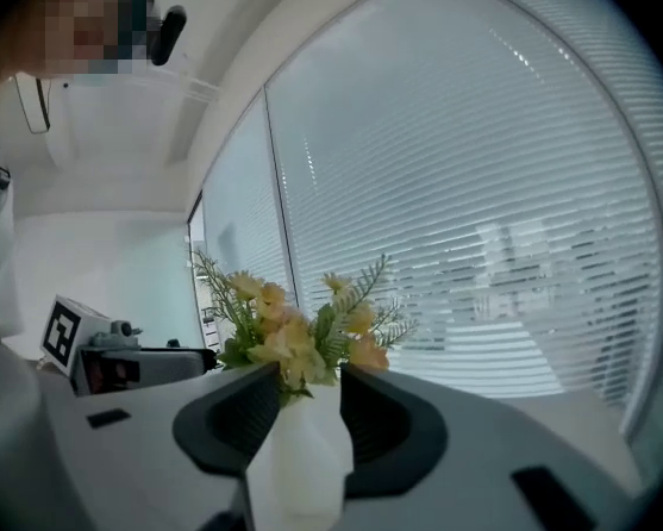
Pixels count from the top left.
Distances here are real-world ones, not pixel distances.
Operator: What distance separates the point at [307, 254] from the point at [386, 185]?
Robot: about 34.5 cm
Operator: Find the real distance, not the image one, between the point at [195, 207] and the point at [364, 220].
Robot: about 202.9 cm
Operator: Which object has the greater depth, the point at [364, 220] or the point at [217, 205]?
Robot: the point at [217, 205]
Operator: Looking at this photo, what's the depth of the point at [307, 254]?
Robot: about 64.2 cm
